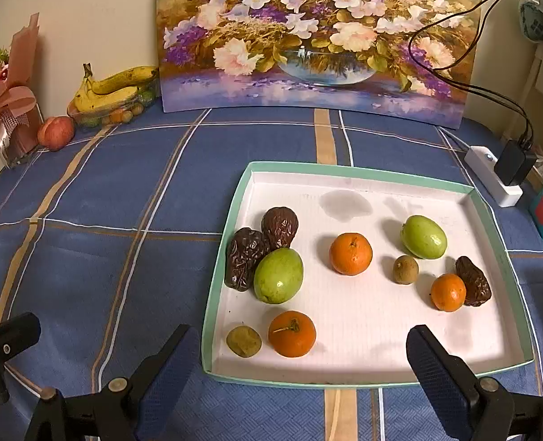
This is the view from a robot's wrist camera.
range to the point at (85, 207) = 323 mm
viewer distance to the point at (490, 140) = 438 mm
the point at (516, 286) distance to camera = 188 mm
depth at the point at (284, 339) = 179 mm
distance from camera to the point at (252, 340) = 187 mm
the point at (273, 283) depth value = 206 mm
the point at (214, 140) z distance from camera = 392 mm
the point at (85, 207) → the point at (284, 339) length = 326 mm
